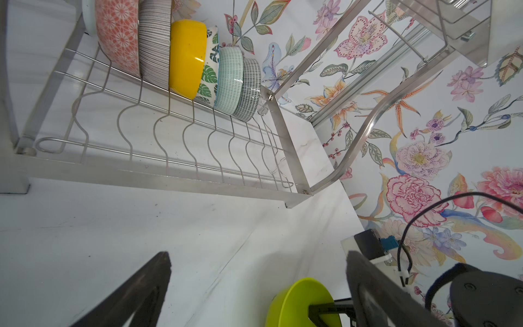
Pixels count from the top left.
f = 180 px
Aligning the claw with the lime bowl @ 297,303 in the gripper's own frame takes 5.4 centimeters to the right and 19.9 centimeters down.
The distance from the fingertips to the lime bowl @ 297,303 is 22.2 centimeters.
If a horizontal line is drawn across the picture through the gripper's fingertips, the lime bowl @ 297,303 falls below it.
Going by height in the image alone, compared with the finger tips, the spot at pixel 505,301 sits lower.
